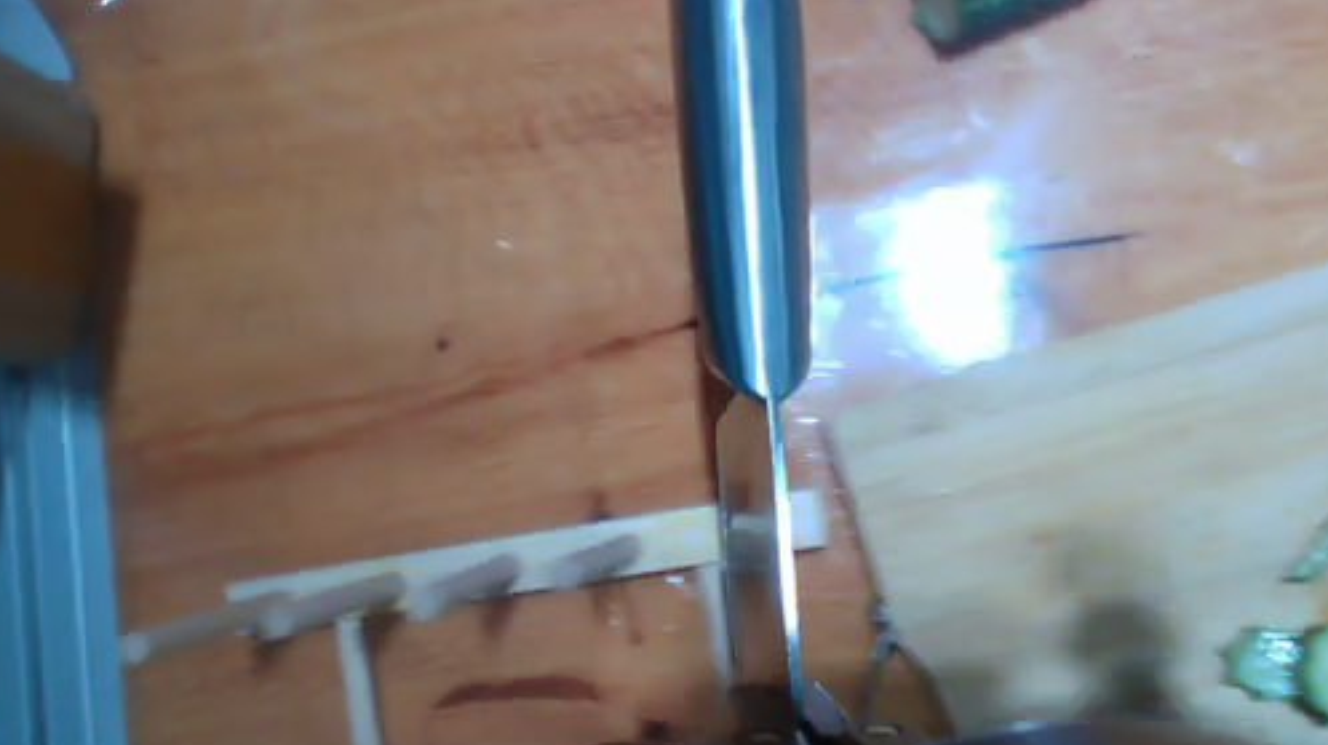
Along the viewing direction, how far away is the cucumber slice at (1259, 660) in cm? 35.9 centimeters
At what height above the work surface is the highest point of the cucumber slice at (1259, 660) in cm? 2.0 centimeters
